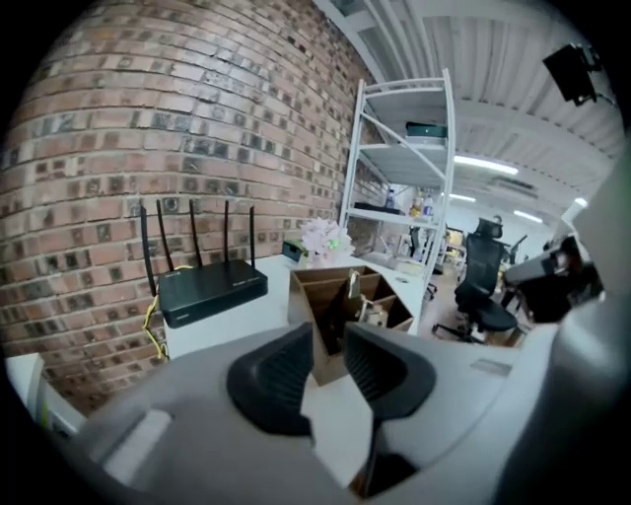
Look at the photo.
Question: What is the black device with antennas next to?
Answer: It is next to the brick wall, on a white table.

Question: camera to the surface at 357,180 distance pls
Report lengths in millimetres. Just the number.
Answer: 1040

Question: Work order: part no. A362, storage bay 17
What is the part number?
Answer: A362

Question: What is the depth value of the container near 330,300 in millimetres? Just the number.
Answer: 263

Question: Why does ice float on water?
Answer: Ice is less dense than liquid water because its molecules spread out into an open crystal structure when it freezes.

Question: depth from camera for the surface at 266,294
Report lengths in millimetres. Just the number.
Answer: 368

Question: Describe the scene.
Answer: A wrist or gripper camera looks out over a white table beside a brick wall, with two black gripper fingers in front. A black device with several antennas, an open divided box and some pale pink flowers are on the table. Behind them are a white shelving unit, a black office chair and a bright room with ceiling lights.

